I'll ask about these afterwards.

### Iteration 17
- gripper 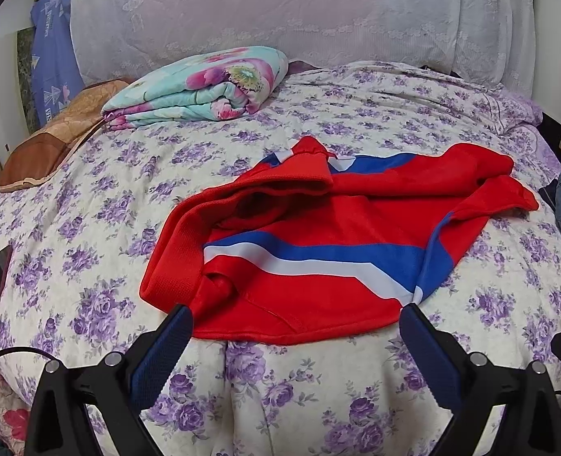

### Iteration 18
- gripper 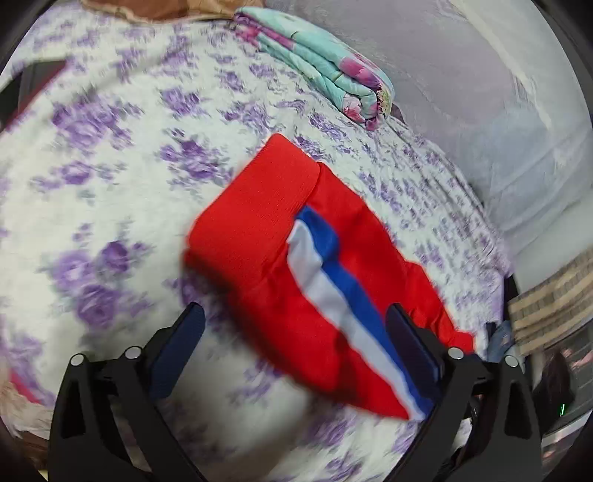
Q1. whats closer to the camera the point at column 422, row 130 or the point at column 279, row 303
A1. the point at column 279, row 303

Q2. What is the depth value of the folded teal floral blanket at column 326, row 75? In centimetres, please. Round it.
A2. around 38 centimeters

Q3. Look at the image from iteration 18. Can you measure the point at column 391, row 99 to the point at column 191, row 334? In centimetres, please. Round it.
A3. around 60 centimeters

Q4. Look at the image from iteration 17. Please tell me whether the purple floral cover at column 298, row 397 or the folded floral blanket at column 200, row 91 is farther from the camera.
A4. the folded floral blanket

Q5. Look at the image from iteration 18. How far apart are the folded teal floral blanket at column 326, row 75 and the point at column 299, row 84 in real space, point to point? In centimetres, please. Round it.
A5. around 10 centimeters

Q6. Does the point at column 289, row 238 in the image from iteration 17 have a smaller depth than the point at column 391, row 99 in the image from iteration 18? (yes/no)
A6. yes

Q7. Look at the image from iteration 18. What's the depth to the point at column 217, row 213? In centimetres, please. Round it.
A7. around 9 centimeters

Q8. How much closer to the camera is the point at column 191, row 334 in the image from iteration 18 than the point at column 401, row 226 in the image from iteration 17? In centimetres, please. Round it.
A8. 17 centimeters

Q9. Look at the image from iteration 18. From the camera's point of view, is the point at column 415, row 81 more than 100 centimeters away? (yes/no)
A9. no

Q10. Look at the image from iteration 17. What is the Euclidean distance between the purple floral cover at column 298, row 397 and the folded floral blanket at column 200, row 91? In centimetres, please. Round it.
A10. around 56 centimeters

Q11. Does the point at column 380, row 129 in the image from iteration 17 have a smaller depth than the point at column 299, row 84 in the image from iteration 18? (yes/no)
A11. no

